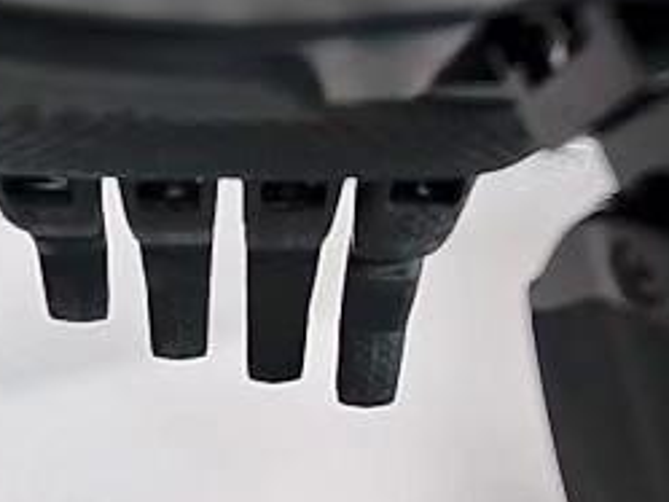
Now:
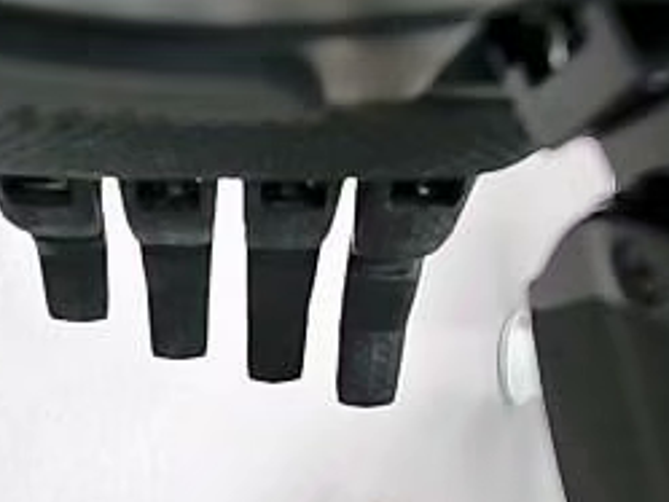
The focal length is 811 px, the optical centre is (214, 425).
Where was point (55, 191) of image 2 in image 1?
on the gripper
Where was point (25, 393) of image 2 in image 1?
out of view
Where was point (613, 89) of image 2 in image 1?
on the gripper
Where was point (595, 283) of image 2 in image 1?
on the gripper
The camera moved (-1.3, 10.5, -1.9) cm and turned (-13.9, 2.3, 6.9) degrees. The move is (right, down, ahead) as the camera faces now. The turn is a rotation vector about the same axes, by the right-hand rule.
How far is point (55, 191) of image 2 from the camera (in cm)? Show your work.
Match in image 1: it moves with the camera, so can't triangulate
Depth ≈ 11.8 cm
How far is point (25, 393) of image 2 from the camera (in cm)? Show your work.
Match in image 1: out of view, so can't triangulate
Depth ≈ 79.4 cm
